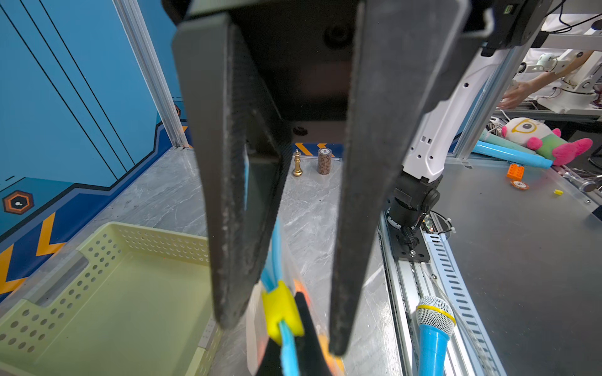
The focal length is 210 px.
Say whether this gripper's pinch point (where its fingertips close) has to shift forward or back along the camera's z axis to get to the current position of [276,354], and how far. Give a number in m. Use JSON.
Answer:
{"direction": "back", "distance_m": 0.032}

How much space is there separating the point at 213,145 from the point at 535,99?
1466mm

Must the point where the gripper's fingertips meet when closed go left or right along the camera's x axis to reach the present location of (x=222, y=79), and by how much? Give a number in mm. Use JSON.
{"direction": "left", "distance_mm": 20}

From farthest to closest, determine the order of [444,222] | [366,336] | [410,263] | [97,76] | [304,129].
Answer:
[97,76], [444,222], [410,263], [366,336], [304,129]

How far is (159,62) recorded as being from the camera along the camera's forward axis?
68.9 centimetres

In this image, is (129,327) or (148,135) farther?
(148,135)

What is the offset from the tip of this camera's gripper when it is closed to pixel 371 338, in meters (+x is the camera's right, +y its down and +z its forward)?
(0.123, 0.182, 0.242)

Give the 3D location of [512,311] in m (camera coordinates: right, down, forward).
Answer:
(0.373, 0.204, 0.361)

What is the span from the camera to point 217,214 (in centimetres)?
6.2

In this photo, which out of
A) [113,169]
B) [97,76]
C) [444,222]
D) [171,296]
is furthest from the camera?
[113,169]

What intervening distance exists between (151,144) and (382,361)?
2.812 feet

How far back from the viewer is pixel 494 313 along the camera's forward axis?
1.182 feet

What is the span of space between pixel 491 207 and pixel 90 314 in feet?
2.908

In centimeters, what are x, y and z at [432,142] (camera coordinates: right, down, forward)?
(22.8, -6.5, 35.0)

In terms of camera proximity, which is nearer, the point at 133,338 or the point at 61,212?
the point at 133,338

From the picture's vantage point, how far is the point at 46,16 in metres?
0.450

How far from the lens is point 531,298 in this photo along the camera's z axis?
37.7 cm

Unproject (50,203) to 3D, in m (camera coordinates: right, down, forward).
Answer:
(-0.557, 0.042, 0.479)

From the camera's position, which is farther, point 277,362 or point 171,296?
point 171,296

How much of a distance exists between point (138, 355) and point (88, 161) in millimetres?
483

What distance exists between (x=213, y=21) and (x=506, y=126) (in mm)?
1005

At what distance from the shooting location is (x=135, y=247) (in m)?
0.449

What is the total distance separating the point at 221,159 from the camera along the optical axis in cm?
6.0

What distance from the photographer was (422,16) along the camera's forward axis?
4.4 centimetres

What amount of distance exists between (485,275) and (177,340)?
0.565 m

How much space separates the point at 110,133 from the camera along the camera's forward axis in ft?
1.983

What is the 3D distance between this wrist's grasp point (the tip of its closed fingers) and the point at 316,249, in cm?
37.6
